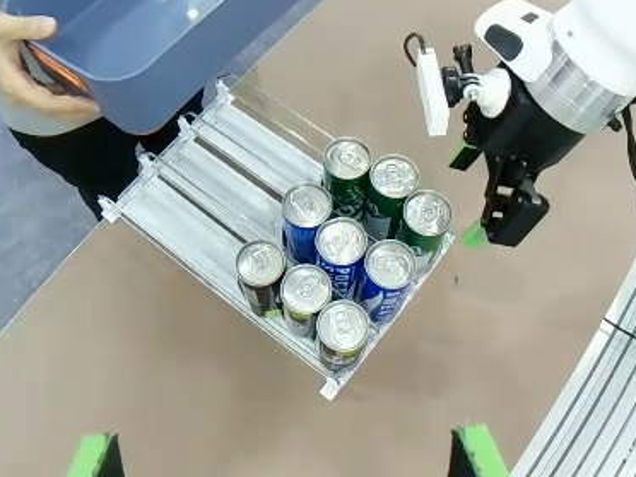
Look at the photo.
Prompt: How do the surface at [159, 101] and the dispenser at [187, 170] compare, which is closer to the camera?
Response: the surface at [159, 101]

Prompt: What is the distance between the camera and the surface at [542, 253]? I need it in centimeters.
Response: 75.9 cm

Prompt: Tell me the distance from the viewpoint to the surface at [125, 376]. I need it in centimeters.
Response: 69.5 cm

Prompt: which is deeper the surface at [250, 113] or the surface at [106, 395]
Response: the surface at [250, 113]

Prompt: How far off is the surface at [592, 190] from whoever took this picture? I need it in centimeters.
Response: 79.5 cm

Prompt: Checking: how far is the surface at [135, 207] from my camera right now? I need it in centimeters.
Response: 77.4 cm

Prompt: Checking: how far is the dispenser at [187, 170] from the surface at [135, 207]? I need it in centimeters.
Response: 8.4 cm

Prompt: How far is the surface at [125, 376] from the surface at [592, 190]? I need it in centimeters.
Response: 65.8 cm

